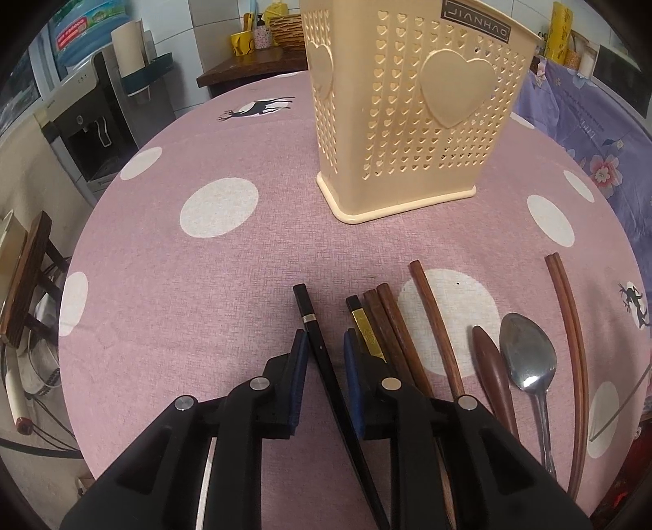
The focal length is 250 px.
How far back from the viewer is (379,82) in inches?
3.36

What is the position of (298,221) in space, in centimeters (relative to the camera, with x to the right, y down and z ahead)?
(-2.0, -3.6, 17.2)

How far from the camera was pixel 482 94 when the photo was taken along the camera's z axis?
9.5 centimetres

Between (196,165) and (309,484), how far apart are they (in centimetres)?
28.5

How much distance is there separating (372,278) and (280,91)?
355 millimetres

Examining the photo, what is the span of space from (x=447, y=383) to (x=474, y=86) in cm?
16.4

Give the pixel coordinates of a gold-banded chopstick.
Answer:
[367, 330]

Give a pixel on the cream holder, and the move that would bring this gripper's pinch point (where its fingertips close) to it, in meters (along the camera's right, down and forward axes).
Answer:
[412,110], offset (0.044, -0.118, -0.028)

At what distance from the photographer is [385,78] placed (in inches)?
3.28

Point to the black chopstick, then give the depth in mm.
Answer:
(316, 338), 127 mm

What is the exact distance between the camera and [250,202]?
0.184 m

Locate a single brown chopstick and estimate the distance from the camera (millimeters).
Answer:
(434,322), 129 millimeters

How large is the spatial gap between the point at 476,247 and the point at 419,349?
3.56 inches

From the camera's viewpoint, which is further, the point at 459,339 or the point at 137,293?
the point at 137,293

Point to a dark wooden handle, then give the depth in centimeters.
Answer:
[491, 367], 10.5 centimeters

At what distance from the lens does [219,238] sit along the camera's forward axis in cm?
16.8

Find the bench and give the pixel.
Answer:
[26,285]

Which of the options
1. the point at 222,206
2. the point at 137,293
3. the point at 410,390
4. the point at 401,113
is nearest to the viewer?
the point at 410,390

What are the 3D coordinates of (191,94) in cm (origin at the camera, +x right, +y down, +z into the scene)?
(-46.6, -61.6, 59.9)

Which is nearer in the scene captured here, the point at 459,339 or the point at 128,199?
the point at 459,339

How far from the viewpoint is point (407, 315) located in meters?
0.135

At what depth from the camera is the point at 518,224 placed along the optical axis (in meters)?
0.170

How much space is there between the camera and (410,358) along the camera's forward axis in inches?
4.67
